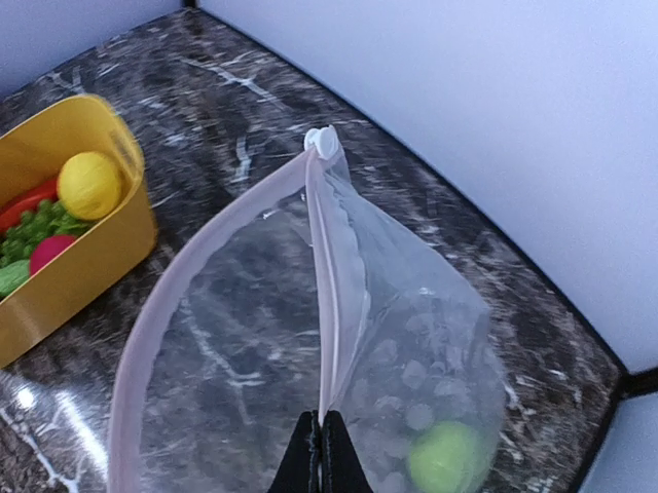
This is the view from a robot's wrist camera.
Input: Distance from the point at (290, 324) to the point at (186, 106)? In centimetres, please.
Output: 37.9 centimetres
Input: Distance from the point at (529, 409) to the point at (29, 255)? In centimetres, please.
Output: 62.8 centimetres
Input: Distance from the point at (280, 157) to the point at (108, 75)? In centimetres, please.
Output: 39.5 centimetres
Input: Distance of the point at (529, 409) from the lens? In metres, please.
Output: 0.350 metres
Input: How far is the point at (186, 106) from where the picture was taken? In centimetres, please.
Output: 49.8 centimetres
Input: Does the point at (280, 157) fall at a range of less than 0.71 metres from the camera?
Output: yes
